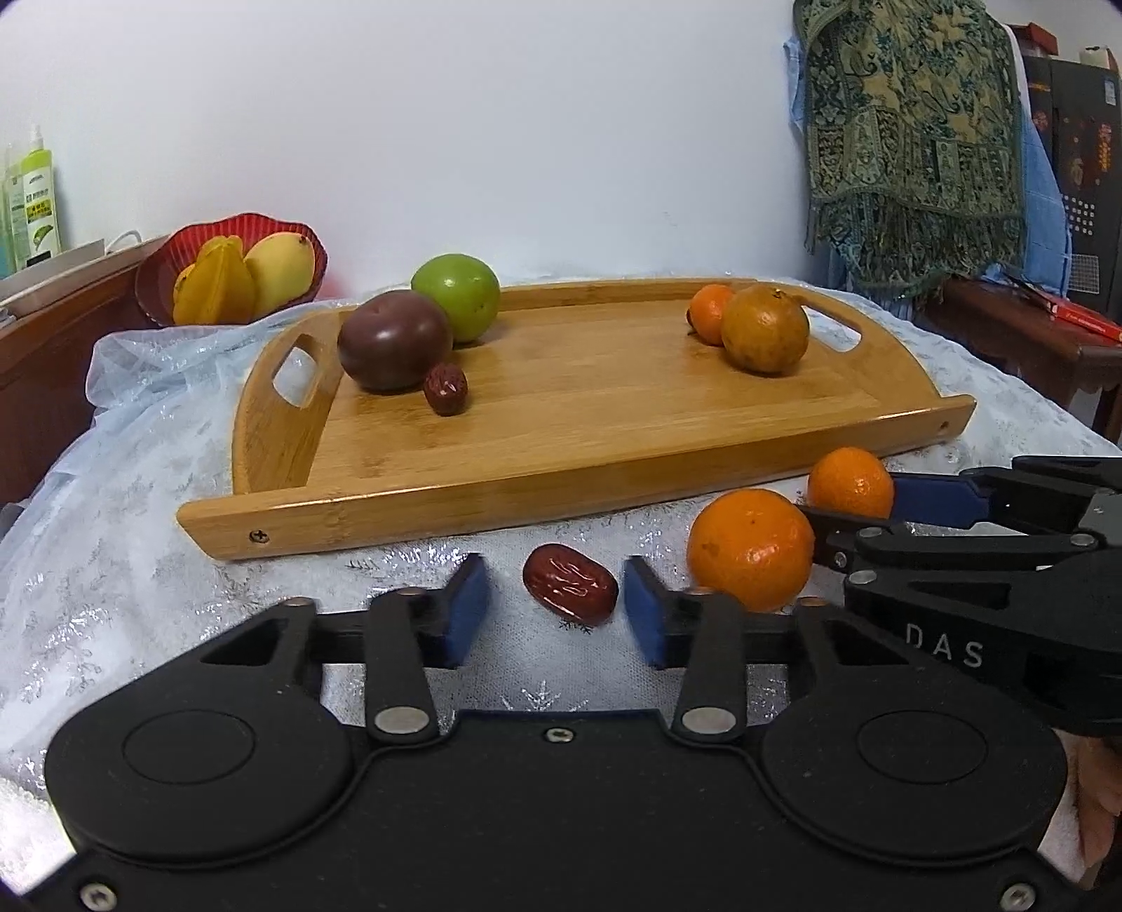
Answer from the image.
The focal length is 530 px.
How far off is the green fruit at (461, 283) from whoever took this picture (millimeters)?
Estimated at 307 millimeters.
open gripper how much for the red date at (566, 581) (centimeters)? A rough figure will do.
My estimate is 2 centimeters.
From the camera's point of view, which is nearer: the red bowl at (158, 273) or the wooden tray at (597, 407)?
Should be the wooden tray.
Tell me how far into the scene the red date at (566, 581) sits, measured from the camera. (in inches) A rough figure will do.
The depth is 6 inches.
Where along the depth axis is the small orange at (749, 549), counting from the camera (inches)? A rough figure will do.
That's 6 inches.
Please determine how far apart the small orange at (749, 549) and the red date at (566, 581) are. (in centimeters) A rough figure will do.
That's roughly 6 centimeters.
